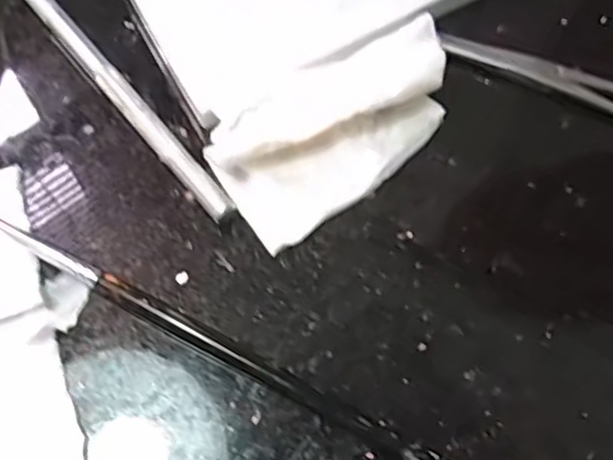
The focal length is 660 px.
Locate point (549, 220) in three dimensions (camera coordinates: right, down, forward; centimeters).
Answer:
(7.5, -0.2, 21.7)

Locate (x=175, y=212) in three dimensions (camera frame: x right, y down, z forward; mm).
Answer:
(-43, -5, 212)

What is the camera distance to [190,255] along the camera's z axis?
0.206 metres

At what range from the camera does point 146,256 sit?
20.5 cm

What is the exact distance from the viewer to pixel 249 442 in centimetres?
18.4

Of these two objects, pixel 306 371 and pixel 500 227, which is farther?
pixel 500 227

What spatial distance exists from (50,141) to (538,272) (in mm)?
162

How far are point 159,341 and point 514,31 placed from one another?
0.158m

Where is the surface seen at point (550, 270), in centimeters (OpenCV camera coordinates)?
(7.4, 1.3, 21.1)

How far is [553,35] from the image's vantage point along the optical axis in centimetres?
24.5

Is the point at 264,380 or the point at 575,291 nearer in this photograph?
the point at 264,380

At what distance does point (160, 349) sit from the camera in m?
0.193

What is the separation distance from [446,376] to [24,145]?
0.156m

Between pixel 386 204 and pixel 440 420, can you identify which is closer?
pixel 440 420

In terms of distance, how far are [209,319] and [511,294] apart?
92mm

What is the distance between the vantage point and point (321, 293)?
0.667 feet

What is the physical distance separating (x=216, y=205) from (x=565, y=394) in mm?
117

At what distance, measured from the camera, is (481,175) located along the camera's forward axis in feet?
0.726

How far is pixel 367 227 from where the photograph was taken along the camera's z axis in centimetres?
21.4

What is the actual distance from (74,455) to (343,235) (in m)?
0.106

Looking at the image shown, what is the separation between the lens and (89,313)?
0.639 feet
